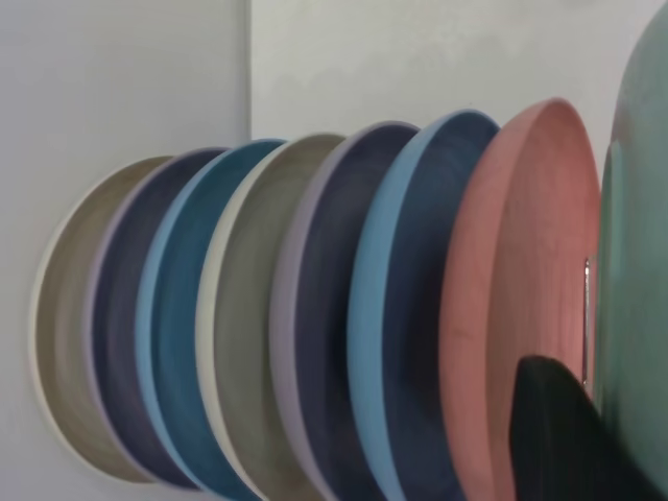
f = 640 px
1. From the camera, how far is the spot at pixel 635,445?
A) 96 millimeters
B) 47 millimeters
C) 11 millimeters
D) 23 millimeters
A)
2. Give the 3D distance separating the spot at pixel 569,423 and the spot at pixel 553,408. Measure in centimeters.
0.5 centimeters
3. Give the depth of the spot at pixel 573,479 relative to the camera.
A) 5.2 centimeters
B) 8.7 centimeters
B)
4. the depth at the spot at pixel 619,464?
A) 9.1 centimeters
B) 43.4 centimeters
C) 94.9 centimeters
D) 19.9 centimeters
A)
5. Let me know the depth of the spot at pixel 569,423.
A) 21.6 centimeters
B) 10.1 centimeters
B)
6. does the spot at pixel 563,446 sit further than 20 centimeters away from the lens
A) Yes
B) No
B)
